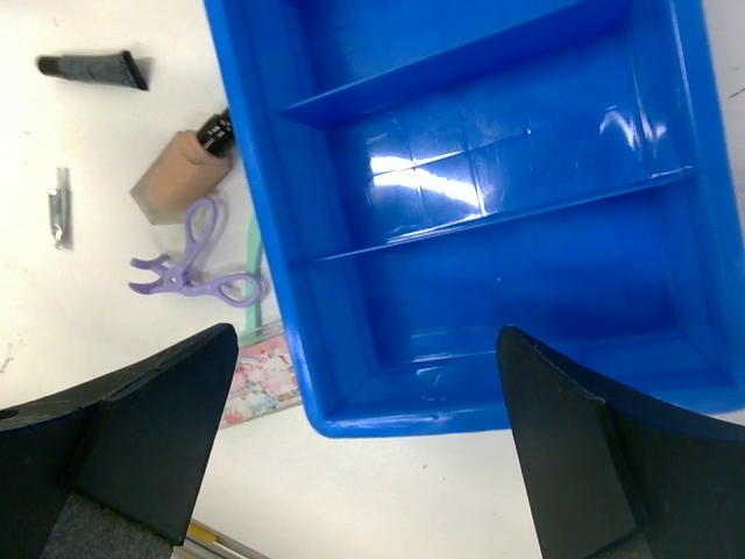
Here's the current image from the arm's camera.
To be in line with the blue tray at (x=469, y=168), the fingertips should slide 56 mm to the right.
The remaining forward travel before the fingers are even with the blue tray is 141 mm.
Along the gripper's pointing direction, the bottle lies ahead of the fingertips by 173 mm.
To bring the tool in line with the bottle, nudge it left.
